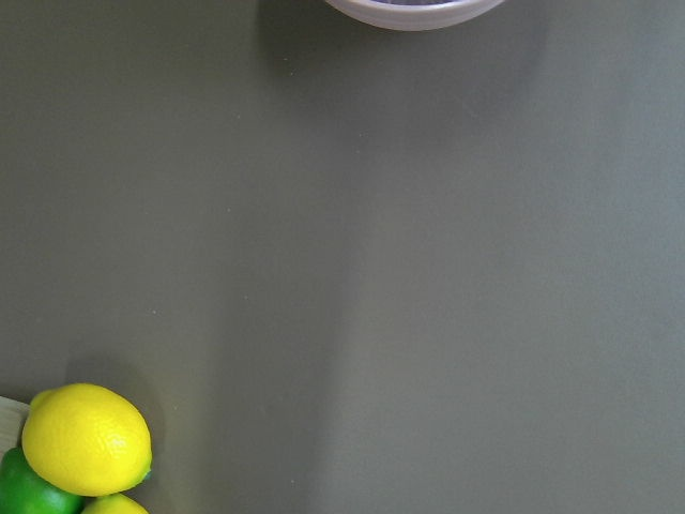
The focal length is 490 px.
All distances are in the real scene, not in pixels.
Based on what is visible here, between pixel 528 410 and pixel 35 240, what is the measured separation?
384 mm

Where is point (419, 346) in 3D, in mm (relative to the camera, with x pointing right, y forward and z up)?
(53, 350, -64)

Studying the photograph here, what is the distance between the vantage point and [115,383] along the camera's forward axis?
37.3cm

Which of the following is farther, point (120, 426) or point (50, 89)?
point (50, 89)

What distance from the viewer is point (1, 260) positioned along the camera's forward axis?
38.1 cm

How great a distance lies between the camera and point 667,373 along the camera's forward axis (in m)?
0.33

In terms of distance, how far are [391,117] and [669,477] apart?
1.024ft

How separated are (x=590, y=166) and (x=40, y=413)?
40.7 centimetres

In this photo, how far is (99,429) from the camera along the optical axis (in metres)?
0.33

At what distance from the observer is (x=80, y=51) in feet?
1.22

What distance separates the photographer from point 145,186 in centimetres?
36.8

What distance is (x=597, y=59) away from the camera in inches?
13.16

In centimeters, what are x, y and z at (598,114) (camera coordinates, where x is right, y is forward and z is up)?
(17.3, 33.5, 9.6)

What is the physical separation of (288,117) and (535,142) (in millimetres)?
174

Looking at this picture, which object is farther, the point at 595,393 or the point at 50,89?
the point at 50,89

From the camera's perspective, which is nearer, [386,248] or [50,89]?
[386,248]

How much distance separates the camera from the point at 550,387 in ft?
1.12

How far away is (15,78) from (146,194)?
138 millimetres

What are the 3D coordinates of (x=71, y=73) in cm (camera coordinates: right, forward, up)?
(-20.6, 37.2, 13.7)

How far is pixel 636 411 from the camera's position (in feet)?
1.10

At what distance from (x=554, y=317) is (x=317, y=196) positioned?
0.19 metres
